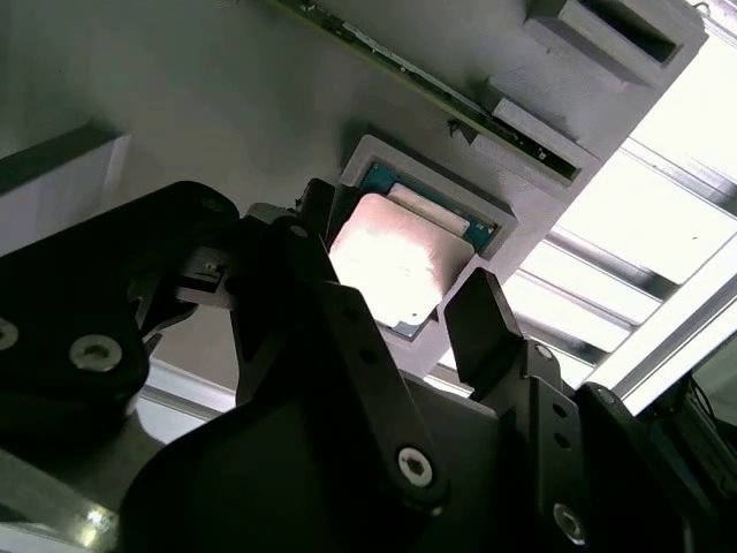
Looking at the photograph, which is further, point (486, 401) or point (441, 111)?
point (441, 111)

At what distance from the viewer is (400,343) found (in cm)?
17.6

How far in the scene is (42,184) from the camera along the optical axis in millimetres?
118

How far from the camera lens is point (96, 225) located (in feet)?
0.28

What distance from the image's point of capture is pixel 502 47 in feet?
0.44

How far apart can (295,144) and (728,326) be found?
7.44 inches

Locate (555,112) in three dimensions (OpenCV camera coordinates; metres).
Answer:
(0.059, -0.051, 0.142)

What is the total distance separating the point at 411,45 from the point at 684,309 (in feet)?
0.50

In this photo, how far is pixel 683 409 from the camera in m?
0.93

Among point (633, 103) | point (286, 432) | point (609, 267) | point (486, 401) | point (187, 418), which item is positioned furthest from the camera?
point (187, 418)

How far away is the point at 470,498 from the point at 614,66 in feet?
0.38

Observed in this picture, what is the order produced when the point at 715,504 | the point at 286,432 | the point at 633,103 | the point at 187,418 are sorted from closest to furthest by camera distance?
1. the point at 286,432
2. the point at 633,103
3. the point at 187,418
4. the point at 715,504

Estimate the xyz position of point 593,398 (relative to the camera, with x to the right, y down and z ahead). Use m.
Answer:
(0.054, 0.029, 0.108)

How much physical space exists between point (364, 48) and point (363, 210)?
47mm

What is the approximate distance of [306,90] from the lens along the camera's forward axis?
5.59 inches

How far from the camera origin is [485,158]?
0.492ft

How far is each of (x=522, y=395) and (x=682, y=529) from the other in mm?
34

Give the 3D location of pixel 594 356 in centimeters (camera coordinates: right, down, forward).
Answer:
(10.2, 3.7, 20.2)

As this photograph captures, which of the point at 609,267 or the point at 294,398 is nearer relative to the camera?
the point at 294,398

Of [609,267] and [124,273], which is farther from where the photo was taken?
[609,267]

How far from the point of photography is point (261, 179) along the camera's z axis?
0.516 feet

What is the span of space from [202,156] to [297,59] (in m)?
0.05

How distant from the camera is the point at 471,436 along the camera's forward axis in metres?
0.08
